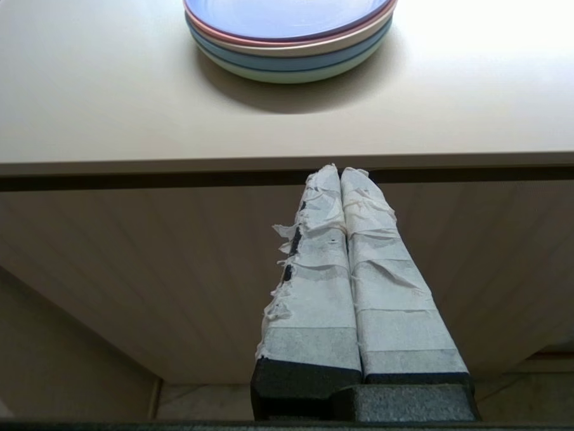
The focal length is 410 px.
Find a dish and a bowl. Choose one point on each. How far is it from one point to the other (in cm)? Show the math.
Dish: at (255, 6), depth ≈ 36.2 cm
Bowl: at (317, 74), depth ≈ 33.6 cm
Offset across the image ≈ 8.7 cm
Depth offset = 36.2 − 33.6 = 2.6 cm
Total distance = √(offset across the image² + depth offset²) = √(8.7² + 2.6²) = 9.1 cm
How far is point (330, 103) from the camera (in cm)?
33.9
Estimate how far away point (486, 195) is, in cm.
35.3
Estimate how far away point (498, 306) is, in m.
0.60
